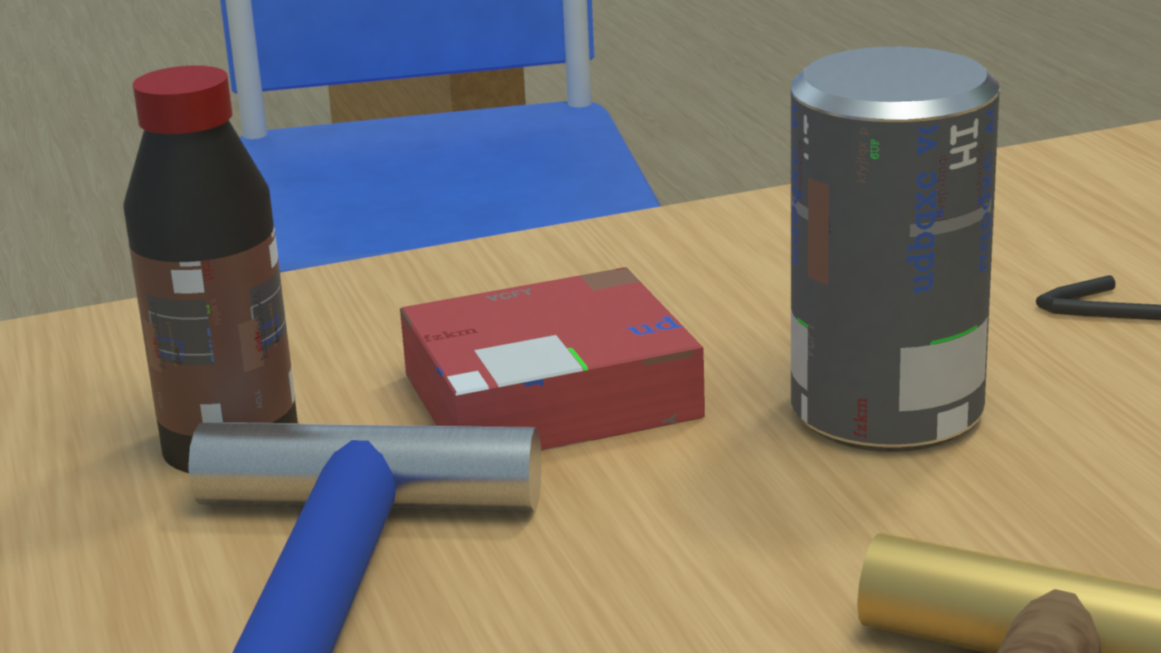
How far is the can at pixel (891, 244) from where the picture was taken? The camera sees the can at pixel (891, 244) at a depth of 60.8 centimeters.
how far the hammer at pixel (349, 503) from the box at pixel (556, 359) The distance separating the hammer at pixel (349, 503) and the box at pixel (556, 359) is roughly 10.5 centimeters.
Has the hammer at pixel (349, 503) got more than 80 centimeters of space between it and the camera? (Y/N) N
